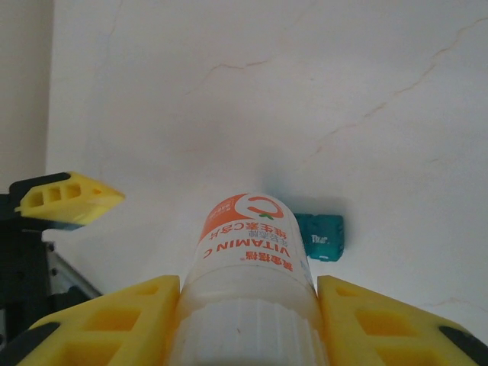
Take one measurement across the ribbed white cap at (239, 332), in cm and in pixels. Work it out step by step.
Actual size ≈ 3.3 cm
Opposite edges: (176, 332), (317, 332)
Size in the image = 317 − 176 = 141 px
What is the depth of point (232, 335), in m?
0.060
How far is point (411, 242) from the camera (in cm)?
24.8
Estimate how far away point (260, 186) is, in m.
0.327
